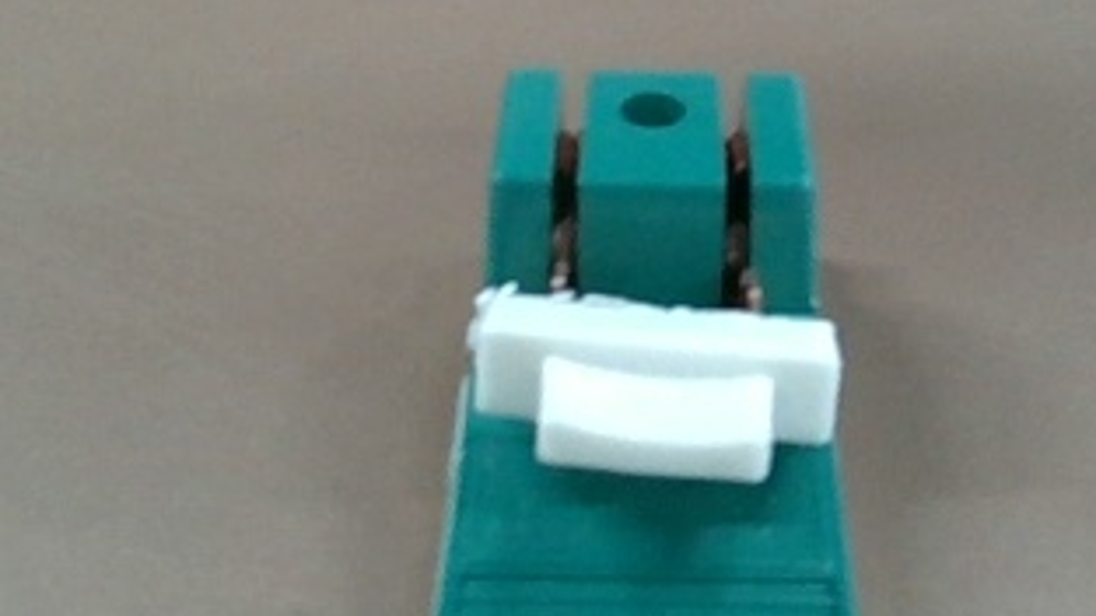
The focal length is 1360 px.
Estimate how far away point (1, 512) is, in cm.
18.6
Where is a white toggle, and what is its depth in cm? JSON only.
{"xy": [660, 386], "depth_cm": 13.9}
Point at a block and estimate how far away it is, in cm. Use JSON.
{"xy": [646, 607], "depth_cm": 13.8}
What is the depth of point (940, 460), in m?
0.198
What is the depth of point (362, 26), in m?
0.295
